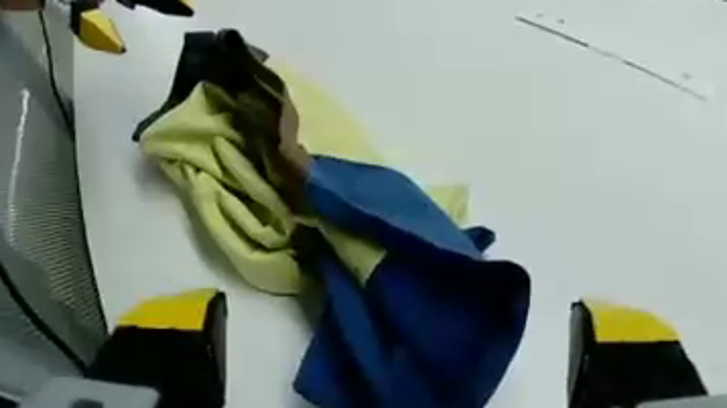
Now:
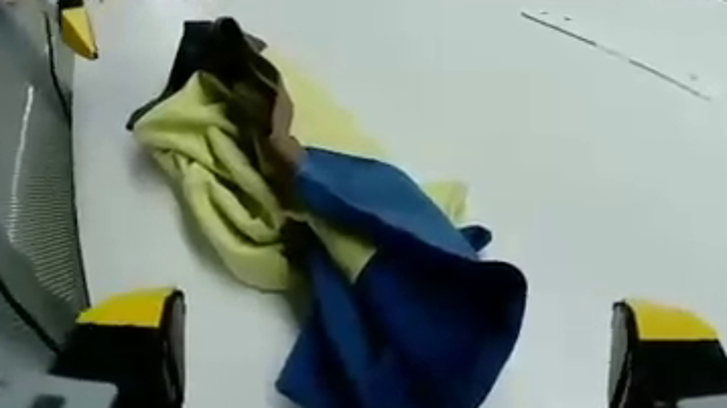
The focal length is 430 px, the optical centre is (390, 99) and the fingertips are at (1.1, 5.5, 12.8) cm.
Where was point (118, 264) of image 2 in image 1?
[129, 272]
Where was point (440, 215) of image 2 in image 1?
[444, 217]
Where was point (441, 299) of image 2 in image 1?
[450, 298]
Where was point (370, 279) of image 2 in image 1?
[380, 280]
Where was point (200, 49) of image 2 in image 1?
[202, 60]
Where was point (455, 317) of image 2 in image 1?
[464, 315]
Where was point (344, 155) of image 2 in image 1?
[349, 161]
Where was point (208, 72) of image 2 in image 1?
[211, 82]
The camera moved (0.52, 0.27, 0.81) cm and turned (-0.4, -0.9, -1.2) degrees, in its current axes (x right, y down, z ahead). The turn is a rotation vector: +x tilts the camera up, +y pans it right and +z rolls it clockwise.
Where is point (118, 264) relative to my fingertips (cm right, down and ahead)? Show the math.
Same point in image 1: (129, 272)
Lens distortion: too large to triangulate
Estimated depth ≈ 20.7 cm
Right of the camera ≈ -16.4 cm
Down from the camera ≈ 10.0 cm
Offset = (right, down, depth) − fingertips = (-16.4, 10.0, 20.7) − (1.1, 5.5, 12.8) = (-17.5, 4.5, 7.9) cm
If I closed now, would that point be between the fingertips? no
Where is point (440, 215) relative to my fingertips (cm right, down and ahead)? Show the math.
Same point in image 1: (444, 217)
Lens distortion: small
With the camera's turn undone = (444, 217) rotated by (0.4, 0.9, 1.2) degrees = (448, 215)
Disparity in x = 448 − 440 = 8 px, too small to triangulate
Estimated depth ≈ 19.3 cm
Right of the camera ≈ 2.3 cm
Down from the camera ≈ 5.4 cm
Offset = (right, down, depth) − fingertips = (2.3, 5.4, 19.3) − (1.1, 5.5, 12.8) = (1.2, -0.1, 6.5) cm
If I closed now, would that point be between the fingertips? no
